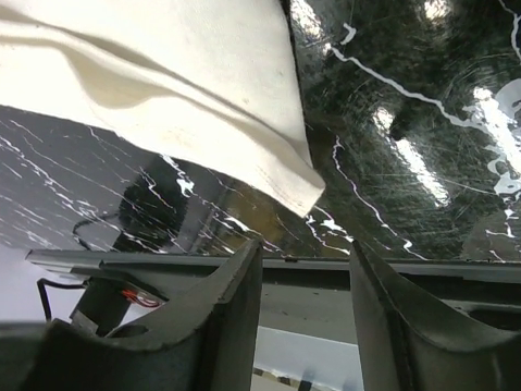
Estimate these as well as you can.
<question>lateral delta fingertips to the cloth at (145, 34)
[m] Tell me briefly.</question>
<answer>0.047 m left.</answer>
<question>What's the camera depth reading for the cloth at (145, 34), in m? Answer in a sentence.</question>
<answer>The camera is 0.126 m from the cloth at (145, 34).</answer>
